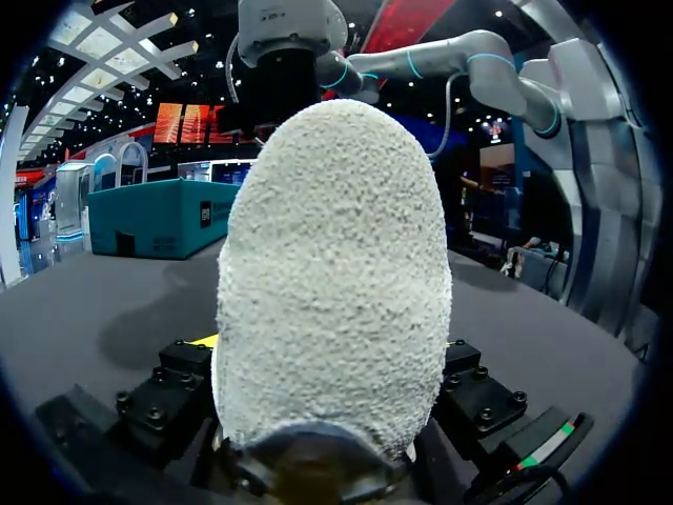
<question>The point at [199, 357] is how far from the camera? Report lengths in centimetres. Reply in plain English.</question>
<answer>The depth is 6.3 cm.</answer>
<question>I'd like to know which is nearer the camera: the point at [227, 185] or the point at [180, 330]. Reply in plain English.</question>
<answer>The point at [180, 330] is nearer the lens.</answer>
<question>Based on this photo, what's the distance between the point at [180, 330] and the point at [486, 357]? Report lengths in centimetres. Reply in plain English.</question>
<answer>Around 25.8 cm, point to point.</answer>
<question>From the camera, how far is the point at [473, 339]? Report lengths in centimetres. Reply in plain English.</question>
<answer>It's roughly 16.1 cm from the lens.</answer>
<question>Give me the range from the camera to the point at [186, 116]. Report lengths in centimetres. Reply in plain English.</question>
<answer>About 404.1 cm.</answer>
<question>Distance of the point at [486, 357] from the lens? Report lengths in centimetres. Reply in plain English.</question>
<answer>That's 13.4 cm.</answer>
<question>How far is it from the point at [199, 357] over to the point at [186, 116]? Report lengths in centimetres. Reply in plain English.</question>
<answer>I get 642.6 cm.</answer>
